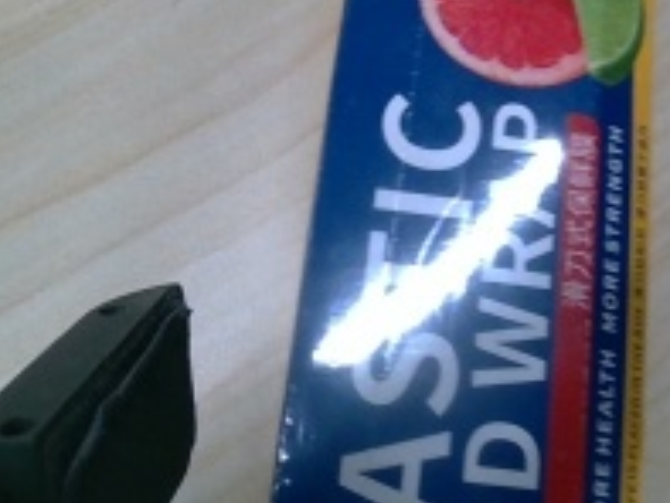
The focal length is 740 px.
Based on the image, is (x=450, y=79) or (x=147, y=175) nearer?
(x=450, y=79)

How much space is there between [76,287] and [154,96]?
0.043 metres

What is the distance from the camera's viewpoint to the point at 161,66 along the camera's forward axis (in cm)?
16.2

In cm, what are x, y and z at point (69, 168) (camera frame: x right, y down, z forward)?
(-5.3, -1.7, 15.4)

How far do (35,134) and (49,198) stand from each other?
0.046ft

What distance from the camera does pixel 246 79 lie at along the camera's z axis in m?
0.163

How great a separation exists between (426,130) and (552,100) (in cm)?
2.0

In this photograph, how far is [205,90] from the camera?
161 millimetres

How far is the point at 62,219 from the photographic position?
151 millimetres

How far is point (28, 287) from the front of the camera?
14.7cm

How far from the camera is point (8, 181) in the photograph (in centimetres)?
15.2

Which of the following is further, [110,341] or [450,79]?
[450,79]

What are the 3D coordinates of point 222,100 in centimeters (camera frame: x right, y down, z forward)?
(-2.4, -3.2, 16.1)

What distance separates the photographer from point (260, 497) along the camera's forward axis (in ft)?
0.462

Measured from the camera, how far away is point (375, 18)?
0.108m

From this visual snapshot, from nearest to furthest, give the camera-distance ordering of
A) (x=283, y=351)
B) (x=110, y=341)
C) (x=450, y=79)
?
(x=110, y=341) → (x=450, y=79) → (x=283, y=351)
